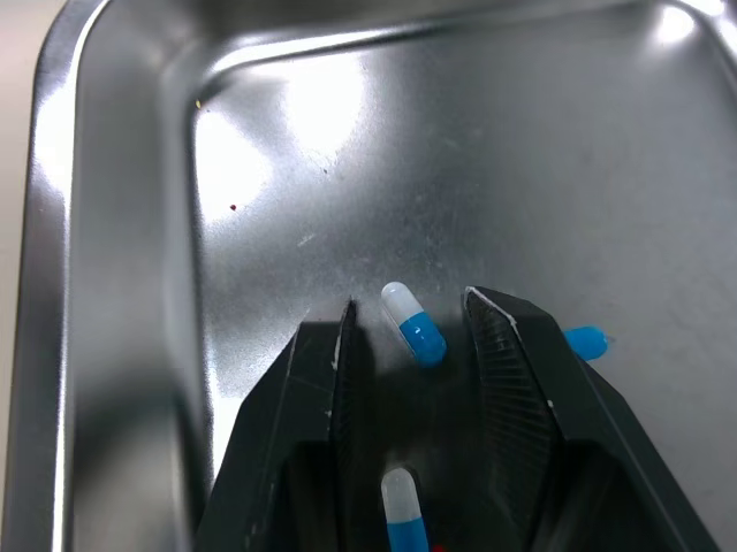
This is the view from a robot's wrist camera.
Operator: Estimate the distance that separates the point at (491,137) and the point at (683,340).
A) 6.8 centimeters B) 13.6 centimeters
Robot: A)
Operator: Depth to the point at (491,137), please.
A) 25.2 centimeters B) 12.1 centimeters
Robot: B)
Operator: how far away is the point at (499,36) from the camera in this shot
A) 13.2 centimeters B) 7.3 centimeters
Robot: A)
Operator: Depth reading at the point at (683,340)?
A) 5.9 centimeters B) 10.3 centimeters C) 3.4 centimeters
Robot: B)
Operator: What depth would a depth sensor at the camera report for the point at (74,495)?
A) 7.8 centimeters B) 3.8 centimeters
Robot: A)
